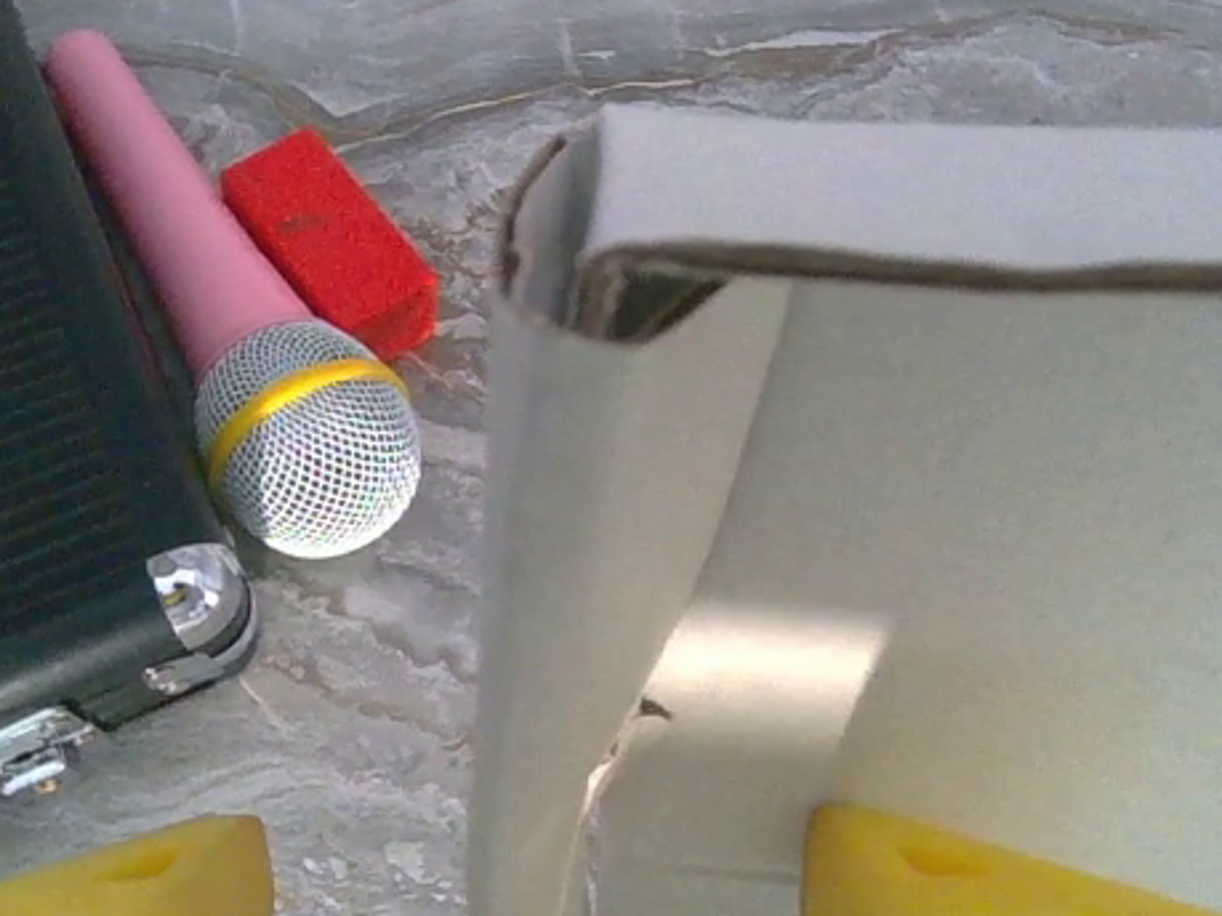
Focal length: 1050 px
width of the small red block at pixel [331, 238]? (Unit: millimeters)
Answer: Roughly 33 mm.
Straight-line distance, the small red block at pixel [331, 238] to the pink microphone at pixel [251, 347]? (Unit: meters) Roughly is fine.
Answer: The distance is about 0.05 m.
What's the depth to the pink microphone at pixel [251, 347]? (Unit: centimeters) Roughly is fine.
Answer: Looks like 24 cm.
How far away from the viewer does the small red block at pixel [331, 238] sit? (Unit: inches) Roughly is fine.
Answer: The camera is 11 in from the small red block at pixel [331, 238].
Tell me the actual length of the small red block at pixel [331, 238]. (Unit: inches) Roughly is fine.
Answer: Around 3 in, longest side.
